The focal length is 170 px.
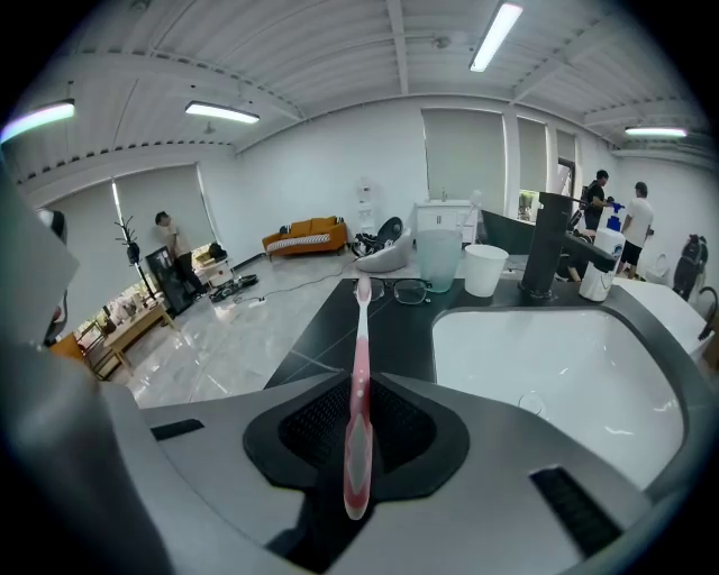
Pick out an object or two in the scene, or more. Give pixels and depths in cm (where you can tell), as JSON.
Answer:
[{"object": "pink toothbrush", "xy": [357, 382]}, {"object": "black faucet", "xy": [547, 248]}, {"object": "white basin", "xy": [552, 358]}, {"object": "black sink counter", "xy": [337, 338]}, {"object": "green tumbler", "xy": [438, 259], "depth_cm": 26.0}, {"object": "white cup", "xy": [484, 268], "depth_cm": 23.1}]

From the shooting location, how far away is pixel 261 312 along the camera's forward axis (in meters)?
1.762

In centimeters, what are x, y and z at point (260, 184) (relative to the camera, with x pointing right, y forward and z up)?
(-231.1, 319.0, 244.0)

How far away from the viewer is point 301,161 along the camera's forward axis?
2825 millimetres

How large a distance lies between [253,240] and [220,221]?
95.9cm

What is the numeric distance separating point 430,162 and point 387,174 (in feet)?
2.714

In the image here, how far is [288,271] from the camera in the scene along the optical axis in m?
2.791

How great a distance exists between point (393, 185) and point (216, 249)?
12.532ft

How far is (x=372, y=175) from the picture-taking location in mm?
2771

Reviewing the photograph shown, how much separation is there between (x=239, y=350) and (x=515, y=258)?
370.6 centimetres

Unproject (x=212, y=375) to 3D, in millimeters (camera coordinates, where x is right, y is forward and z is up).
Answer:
(-1196, 1022, -696)

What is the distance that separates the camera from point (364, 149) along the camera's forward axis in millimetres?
2555

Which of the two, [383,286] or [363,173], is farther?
[363,173]

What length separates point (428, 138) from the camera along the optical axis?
224.9 cm

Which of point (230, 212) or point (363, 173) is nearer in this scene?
point (363, 173)

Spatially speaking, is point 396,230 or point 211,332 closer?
point 211,332

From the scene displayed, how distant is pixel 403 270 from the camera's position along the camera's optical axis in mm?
2207

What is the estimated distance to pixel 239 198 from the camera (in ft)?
10.617
